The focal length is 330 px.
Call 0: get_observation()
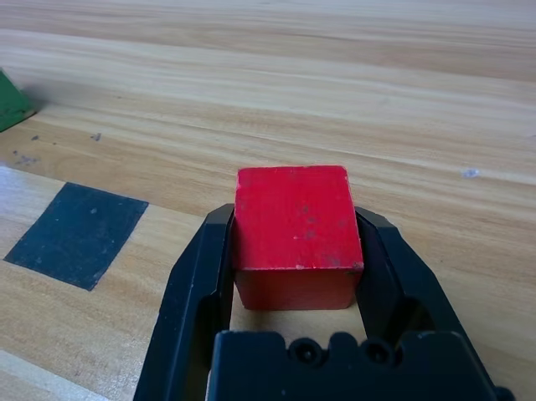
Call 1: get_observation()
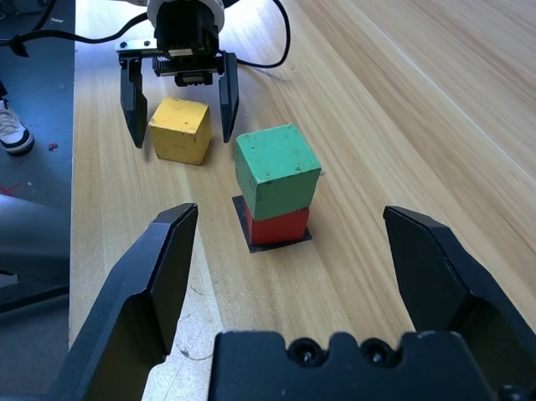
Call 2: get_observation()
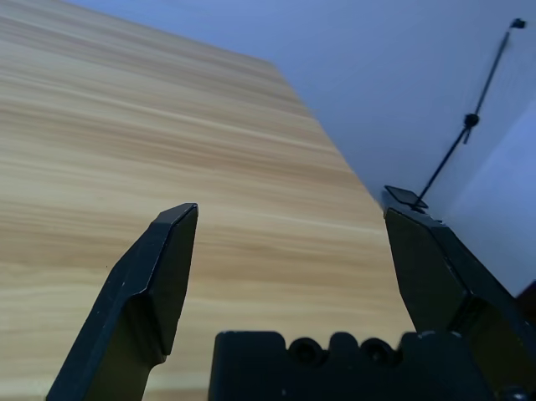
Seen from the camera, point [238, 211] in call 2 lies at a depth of 30.3 cm.
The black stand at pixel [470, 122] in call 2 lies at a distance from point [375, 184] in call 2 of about 49.4 cm.
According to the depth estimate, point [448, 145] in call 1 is 31.8 cm from the camera.
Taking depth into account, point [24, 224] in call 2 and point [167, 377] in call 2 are 15.2 cm apart.
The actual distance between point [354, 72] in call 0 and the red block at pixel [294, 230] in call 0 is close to 15.0 cm.
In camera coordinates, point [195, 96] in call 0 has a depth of 22.9 cm.
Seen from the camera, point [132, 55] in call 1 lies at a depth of 28.3 cm.
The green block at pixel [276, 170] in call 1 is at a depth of 18.9 cm.
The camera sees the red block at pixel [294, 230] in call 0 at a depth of 10.8 cm.
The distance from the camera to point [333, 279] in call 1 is 22.7 cm.
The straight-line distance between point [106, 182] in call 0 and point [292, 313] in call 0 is 12.9 cm.
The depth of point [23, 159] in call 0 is 21.1 cm.
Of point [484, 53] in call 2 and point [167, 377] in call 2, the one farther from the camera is point [484, 53] in call 2.
